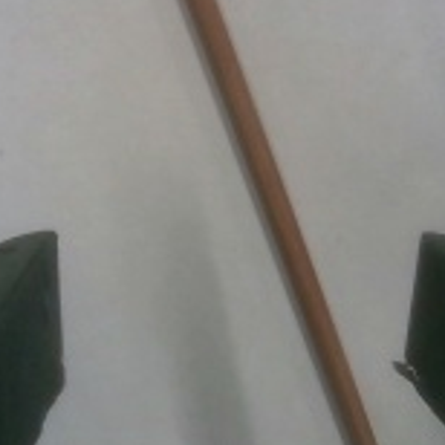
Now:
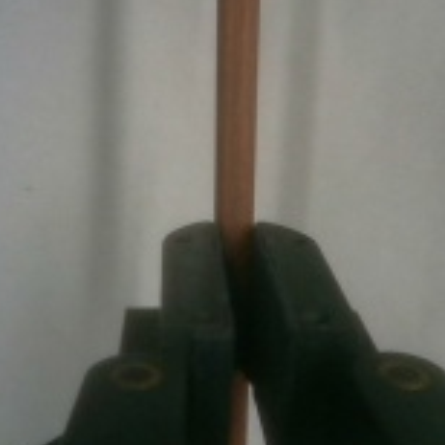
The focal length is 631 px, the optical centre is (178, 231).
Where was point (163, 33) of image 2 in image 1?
out of view
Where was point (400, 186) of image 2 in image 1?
[338, 63]
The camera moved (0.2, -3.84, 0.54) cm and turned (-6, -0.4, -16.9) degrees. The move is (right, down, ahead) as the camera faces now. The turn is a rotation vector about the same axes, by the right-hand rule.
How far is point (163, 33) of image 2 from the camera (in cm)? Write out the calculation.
Match in image 1: out of view, so can't triangulate
Depth ≈ 15.7 cm
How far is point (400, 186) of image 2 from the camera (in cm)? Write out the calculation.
Match in image 1: (338, 63)
Lens distortion: small
With the camera's turn undone = (338, 63) rotated by (6, 0.4, 16.9) degrees = (401, 48)
Shift in y = 48 − 186 = -138 px
Pixels from centre = 48 − 231 = -183 px
Depth = (focal length × move down − pixels from centre × move ahead) ÷ shift = (631 × (-3.84) − (-183) × 0.54) ÷ (-138) = (-2423.04 − (-98.82)) ÷ (-138) = -2324.22 ÷ (-138) = 16.8 cm
